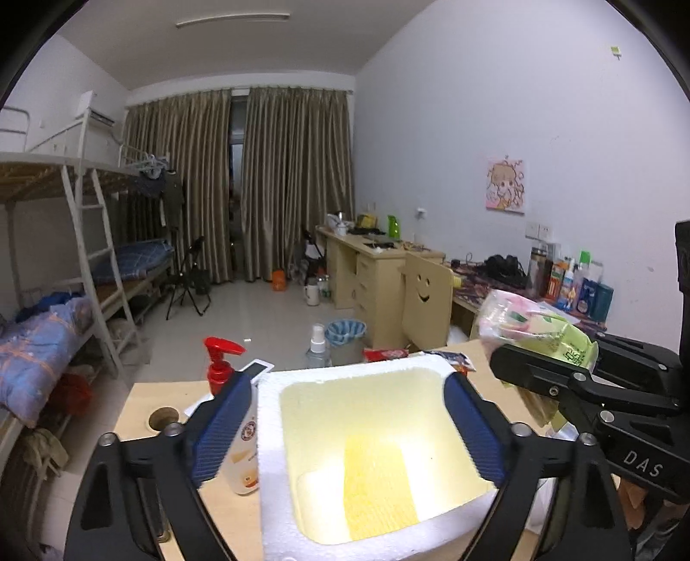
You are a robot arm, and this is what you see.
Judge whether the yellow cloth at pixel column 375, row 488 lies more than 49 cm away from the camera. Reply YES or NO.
NO

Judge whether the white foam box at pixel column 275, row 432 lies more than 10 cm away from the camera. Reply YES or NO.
YES

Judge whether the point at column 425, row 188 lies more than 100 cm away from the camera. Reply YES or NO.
YES

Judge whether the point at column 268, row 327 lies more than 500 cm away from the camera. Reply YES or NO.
NO

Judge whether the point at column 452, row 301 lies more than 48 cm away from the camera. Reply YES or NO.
YES

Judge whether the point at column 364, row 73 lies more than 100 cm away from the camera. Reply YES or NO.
YES

